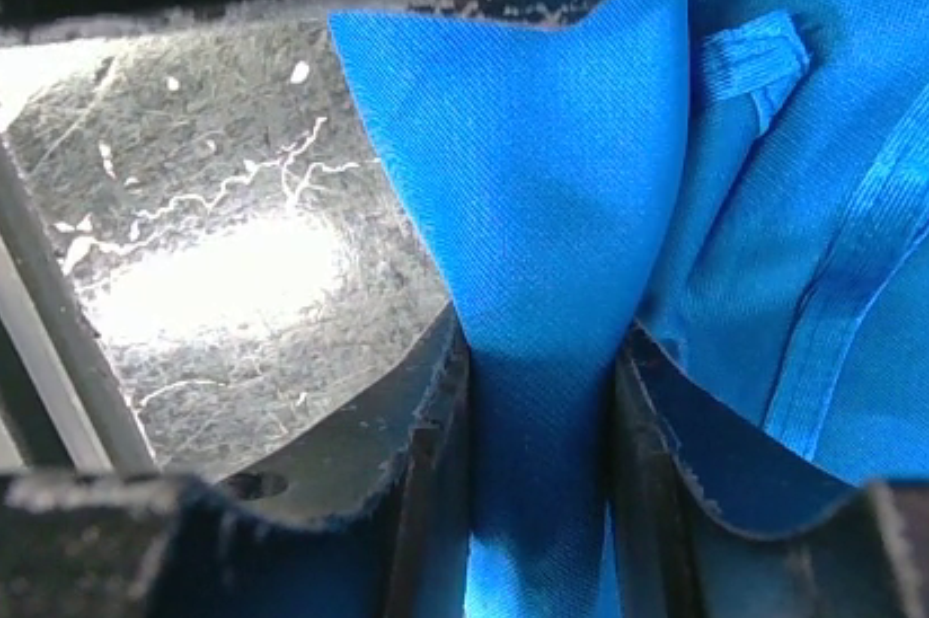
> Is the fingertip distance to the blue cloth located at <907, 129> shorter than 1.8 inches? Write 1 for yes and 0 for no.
0
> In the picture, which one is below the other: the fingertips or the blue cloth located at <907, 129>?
the fingertips
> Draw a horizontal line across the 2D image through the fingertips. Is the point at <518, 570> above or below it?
below
